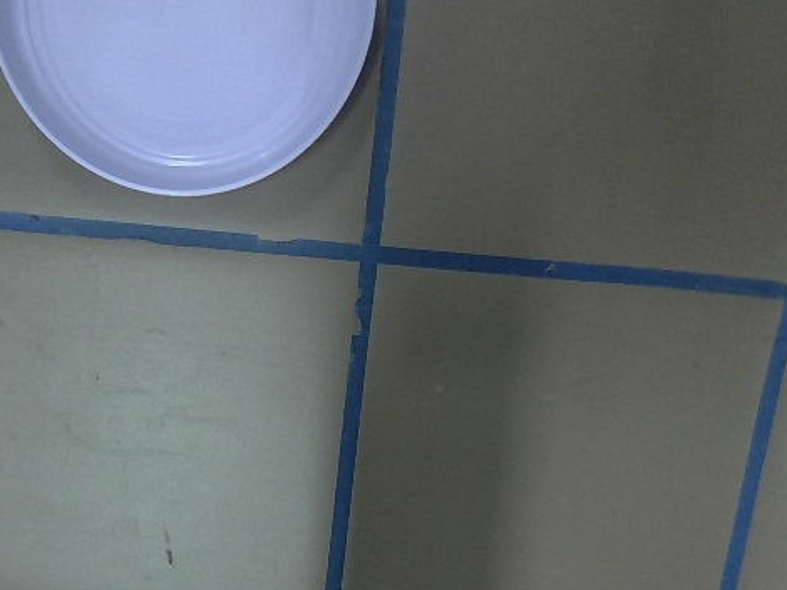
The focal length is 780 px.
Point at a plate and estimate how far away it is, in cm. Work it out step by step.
Pixel: (174, 94)
Edge pixels: (15, 95), (347, 95)
Span in pixels = 347 - 15 = 332 px
Real span: about 17.2 cm
Distance = focal length * real span / span in pixels = 780 * 17.2 / 332 = 40.4 cm
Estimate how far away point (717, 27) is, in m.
0.411
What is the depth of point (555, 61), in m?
0.417
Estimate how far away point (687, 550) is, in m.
0.470
